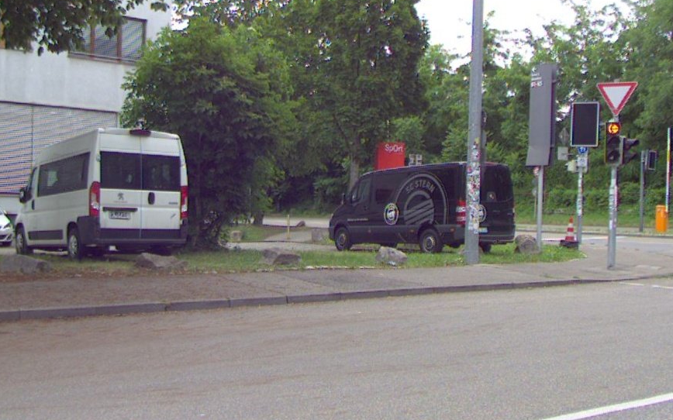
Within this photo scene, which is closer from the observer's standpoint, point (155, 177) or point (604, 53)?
point (155, 177)

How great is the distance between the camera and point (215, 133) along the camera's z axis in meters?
17.4

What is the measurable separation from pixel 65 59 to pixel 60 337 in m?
23.7

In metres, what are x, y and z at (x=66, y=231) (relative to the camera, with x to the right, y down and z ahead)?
(-5.21, 0.40, 14.15)

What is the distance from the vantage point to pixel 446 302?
11.4m

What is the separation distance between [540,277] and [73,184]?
9.05m

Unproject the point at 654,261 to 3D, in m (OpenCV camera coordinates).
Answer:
(7.37, 1.17, 19.08)

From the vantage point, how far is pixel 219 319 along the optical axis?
365 inches

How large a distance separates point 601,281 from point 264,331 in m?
8.48

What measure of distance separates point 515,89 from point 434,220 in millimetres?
37041

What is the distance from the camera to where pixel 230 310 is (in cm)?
1020

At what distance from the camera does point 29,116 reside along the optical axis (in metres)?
28.2

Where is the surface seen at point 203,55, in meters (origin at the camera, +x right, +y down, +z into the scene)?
(-3.07, -3.40, 17.23)

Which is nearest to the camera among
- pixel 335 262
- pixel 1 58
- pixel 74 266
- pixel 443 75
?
pixel 74 266

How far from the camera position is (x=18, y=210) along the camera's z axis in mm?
16528

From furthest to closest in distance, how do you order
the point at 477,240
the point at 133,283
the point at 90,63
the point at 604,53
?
1. the point at 604,53
2. the point at 90,63
3. the point at 477,240
4. the point at 133,283

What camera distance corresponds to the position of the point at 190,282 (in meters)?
11.6

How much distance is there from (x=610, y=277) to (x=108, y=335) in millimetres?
10909

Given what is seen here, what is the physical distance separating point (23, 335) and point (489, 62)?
5666 cm

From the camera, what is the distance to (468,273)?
14.6 meters

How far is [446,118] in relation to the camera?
201 feet

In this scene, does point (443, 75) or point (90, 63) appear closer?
point (90, 63)
